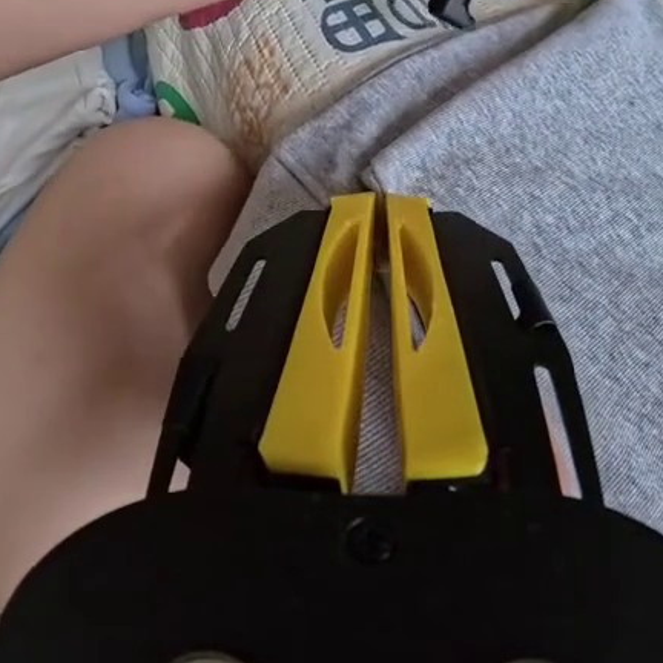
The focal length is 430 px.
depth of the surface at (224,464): 6.8 centimetres
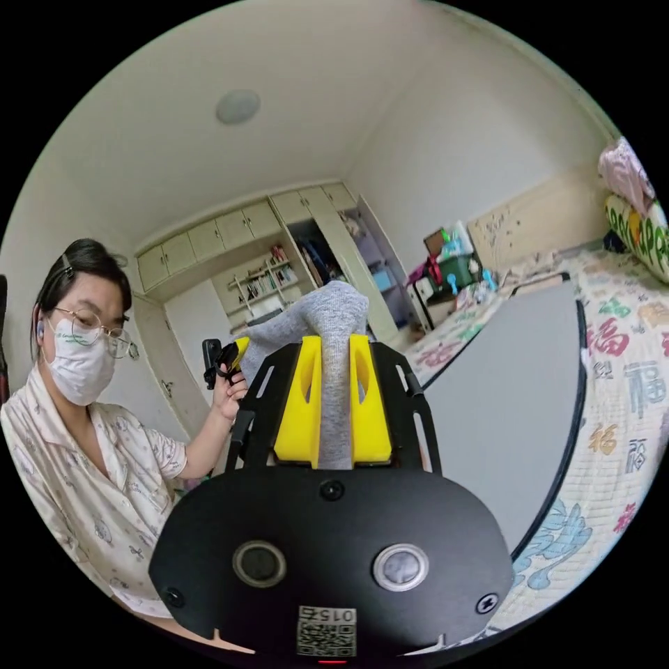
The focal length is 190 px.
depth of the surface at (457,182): 139.8 centimetres
